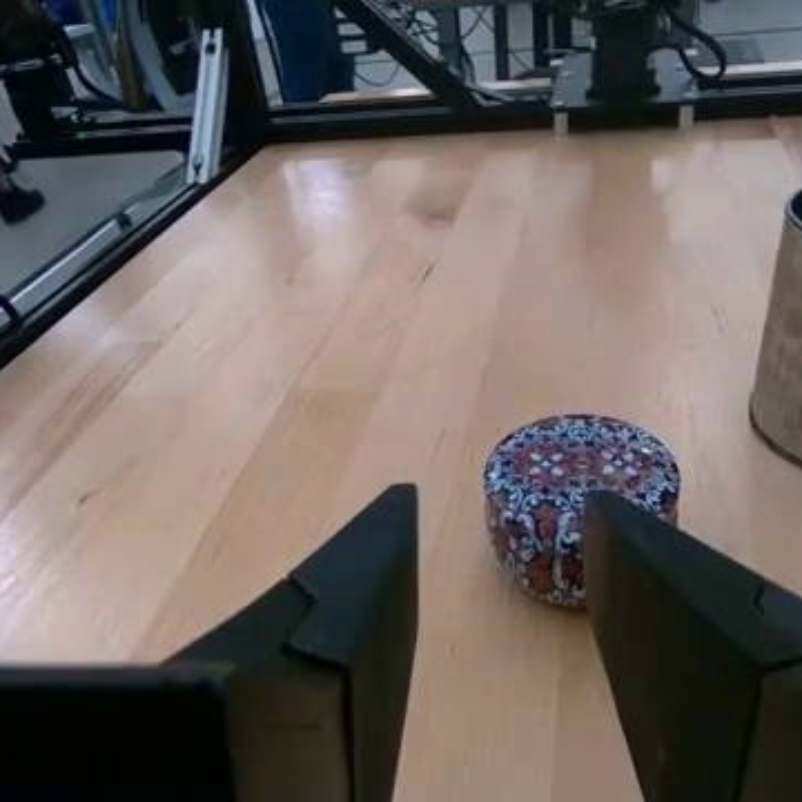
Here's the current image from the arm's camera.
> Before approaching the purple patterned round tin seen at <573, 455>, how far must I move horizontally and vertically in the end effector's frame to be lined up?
3.1 cm right, 4.3 cm down
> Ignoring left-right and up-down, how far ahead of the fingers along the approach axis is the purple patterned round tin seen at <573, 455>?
11.8 cm
